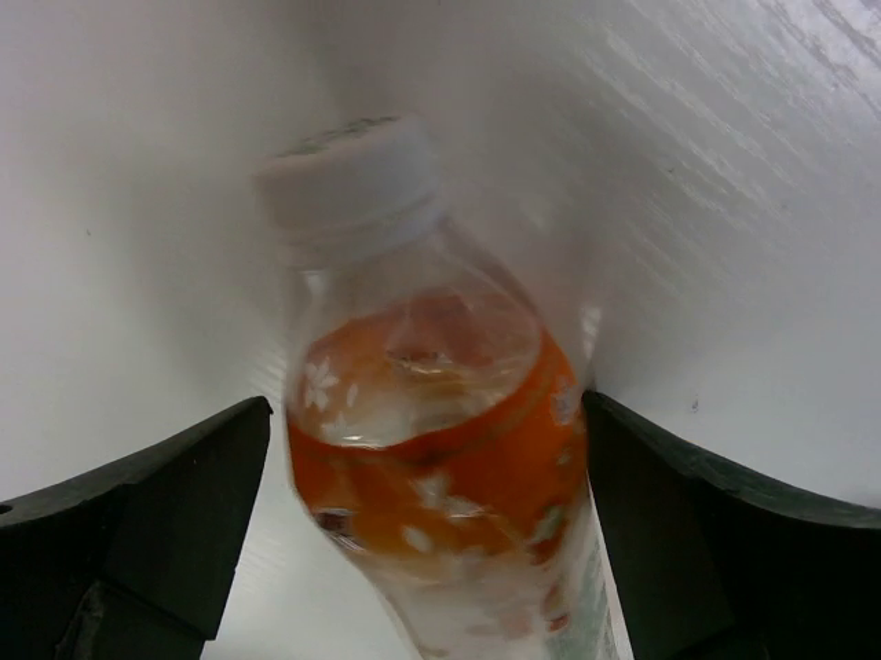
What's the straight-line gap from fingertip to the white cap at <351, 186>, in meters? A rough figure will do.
It's 0.06 m.
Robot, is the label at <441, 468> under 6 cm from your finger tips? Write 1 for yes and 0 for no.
1
